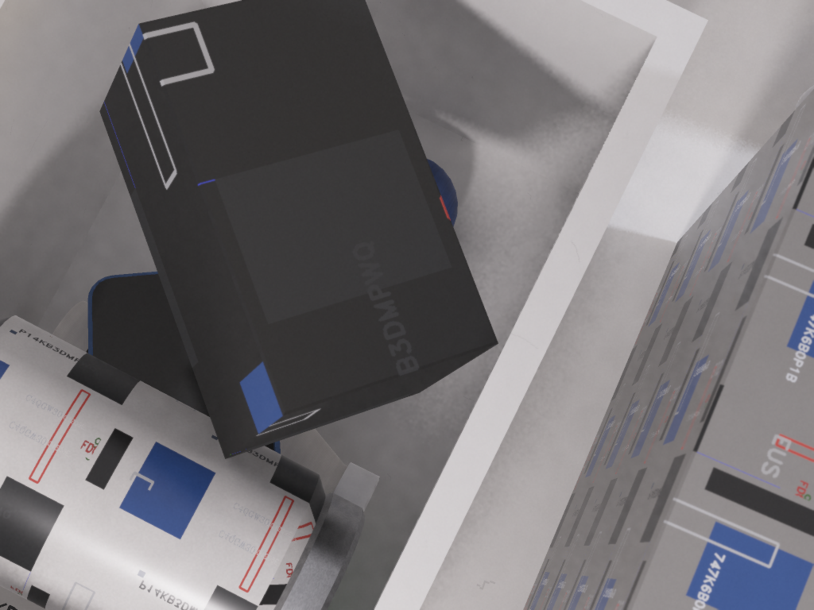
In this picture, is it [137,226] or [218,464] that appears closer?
[218,464]

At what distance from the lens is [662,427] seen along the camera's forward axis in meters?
0.490

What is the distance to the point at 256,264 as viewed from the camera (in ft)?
1.574

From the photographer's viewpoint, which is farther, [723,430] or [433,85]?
[433,85]

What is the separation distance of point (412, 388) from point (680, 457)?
0.130 m

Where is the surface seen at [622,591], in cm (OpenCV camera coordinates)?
(5.5, 7.3, 42.7)

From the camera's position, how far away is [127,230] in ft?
2.325

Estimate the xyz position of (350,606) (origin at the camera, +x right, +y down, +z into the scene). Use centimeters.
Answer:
(-2.3, 12.3, 68.6)

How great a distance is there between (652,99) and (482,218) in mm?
221

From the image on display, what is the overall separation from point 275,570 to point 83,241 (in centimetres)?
23.5

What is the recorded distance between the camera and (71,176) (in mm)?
648

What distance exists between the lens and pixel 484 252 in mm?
708

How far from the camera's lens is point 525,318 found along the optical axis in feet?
1.591

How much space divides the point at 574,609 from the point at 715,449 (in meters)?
0.120

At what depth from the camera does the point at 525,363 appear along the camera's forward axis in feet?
1.585

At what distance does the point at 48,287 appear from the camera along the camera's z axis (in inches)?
27.16

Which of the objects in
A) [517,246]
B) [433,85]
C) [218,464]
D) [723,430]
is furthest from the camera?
[517,246]

